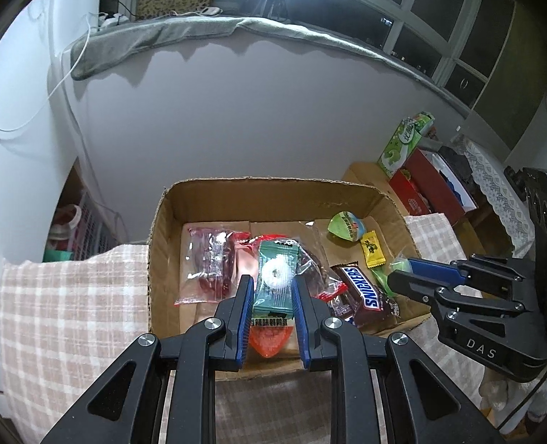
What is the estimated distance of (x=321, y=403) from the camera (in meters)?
0.156

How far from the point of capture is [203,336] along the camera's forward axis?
0.069 metres

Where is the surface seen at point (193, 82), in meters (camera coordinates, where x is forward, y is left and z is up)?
(0.418, 0.188, 0.329)

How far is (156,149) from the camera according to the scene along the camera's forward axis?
53.5 cm

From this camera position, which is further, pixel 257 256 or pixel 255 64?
pixel 255 64

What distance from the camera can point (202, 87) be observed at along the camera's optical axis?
0.436 metres

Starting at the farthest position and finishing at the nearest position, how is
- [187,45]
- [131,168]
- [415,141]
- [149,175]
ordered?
[415,141]
[149,175]
[131,168]
[187,45]

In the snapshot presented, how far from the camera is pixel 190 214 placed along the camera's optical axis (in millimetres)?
226

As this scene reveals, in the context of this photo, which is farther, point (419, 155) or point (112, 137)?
point (419, 155)

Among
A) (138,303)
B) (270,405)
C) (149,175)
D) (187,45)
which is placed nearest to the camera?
(270,405)

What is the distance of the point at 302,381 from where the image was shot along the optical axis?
0.168 meters

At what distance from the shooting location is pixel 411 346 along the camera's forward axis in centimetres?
5.9

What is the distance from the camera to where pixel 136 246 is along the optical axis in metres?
0.216

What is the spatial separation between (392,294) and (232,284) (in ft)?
0.598

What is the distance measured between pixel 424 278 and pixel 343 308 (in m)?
0.085

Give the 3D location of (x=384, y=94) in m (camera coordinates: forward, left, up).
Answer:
(0.565, -0.362, 0.418)

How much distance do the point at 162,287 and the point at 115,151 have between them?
54.4cm

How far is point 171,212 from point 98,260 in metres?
0.106

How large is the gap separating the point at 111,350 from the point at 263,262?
178 millimetres

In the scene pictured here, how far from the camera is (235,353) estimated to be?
0.220ft

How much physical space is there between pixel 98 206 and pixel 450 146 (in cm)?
160.3

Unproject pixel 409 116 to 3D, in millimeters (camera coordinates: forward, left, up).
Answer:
(655, -521, 405)
